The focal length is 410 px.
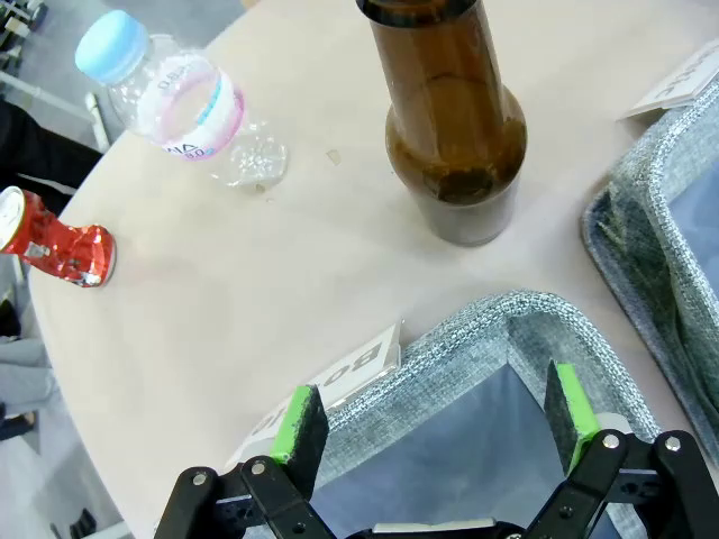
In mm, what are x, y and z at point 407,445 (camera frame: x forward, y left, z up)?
(233, -28, -103)

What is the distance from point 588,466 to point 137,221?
36.4cm

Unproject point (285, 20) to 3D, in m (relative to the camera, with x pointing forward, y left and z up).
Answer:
(0.302, 0.065, 0.221)

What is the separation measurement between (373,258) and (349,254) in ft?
0.053

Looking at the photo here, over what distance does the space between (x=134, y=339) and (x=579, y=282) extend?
0.343 m

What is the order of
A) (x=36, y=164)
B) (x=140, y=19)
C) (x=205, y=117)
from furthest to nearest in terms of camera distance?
(x=140, y=19)
(x=36, y=164)
(x=205, y=117)

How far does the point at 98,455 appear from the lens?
320 mm

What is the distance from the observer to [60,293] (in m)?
0.355

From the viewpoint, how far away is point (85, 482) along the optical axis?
132.5 centimetres

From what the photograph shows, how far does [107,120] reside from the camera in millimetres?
1574

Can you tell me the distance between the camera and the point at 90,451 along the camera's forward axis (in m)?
0.324

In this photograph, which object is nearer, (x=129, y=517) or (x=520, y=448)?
(x=520, y=448)

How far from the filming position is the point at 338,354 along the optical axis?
25.9cm

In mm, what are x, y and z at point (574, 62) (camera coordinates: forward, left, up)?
(230, -150, 149)

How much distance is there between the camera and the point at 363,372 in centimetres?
19.2

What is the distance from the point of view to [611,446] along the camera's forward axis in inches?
3.20

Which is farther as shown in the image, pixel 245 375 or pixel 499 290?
pixel 245 375

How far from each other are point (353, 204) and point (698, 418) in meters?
0.266

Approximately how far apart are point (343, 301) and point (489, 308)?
0.396 feet

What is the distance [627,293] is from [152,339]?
0.347 meters

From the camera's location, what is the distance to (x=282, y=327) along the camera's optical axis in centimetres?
27.2

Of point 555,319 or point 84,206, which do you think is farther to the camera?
point 84,206

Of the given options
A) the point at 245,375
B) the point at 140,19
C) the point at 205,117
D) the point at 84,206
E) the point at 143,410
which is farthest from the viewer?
the point at 140,19
